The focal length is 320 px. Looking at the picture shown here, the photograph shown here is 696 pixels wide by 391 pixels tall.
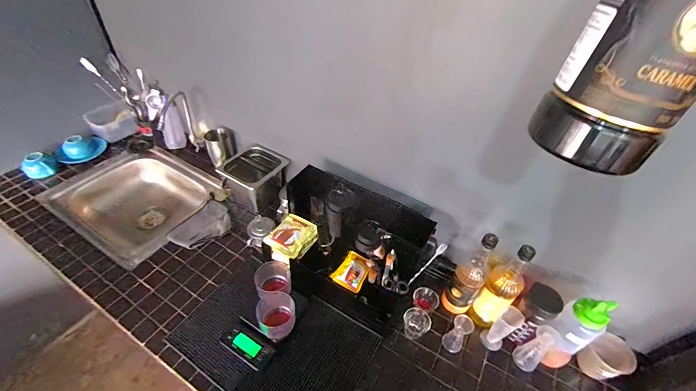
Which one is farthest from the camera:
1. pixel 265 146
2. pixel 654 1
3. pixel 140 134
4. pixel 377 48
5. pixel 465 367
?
pixel 140 134

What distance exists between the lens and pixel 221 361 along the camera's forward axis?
75.3cm

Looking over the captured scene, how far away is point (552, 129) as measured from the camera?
0.727ft

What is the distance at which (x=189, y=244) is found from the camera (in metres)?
0.978

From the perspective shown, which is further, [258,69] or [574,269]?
[258,69]

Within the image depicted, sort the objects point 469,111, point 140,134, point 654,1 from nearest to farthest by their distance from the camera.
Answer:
point 654,1 → point 469,111 → point 140,134

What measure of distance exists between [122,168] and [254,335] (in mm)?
936

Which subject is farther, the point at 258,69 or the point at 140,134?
the point at 140,134

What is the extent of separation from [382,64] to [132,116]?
3.635ft

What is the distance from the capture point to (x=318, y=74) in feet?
3.002

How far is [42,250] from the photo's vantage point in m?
0.969

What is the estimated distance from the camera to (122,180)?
1.270 metres

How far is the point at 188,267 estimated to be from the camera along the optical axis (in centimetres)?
94.1

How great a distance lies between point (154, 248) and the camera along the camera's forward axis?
3.223 feet

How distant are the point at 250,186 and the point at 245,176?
14.3 centimetres

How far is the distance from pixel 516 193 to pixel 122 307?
100.5 centimetres

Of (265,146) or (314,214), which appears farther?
(265,146)

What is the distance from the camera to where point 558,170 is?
1.993 ft

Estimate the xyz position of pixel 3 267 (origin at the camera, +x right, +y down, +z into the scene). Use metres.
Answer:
(-1.388, 0.290, 1.302)

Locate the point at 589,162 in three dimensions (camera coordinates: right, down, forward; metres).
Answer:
(0.159, -0.022, 0.213)

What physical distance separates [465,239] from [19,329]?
2.009m

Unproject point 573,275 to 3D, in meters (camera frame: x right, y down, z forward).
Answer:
(0.515, 0.183, 0.739)

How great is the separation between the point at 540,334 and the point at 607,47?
28.06 inches
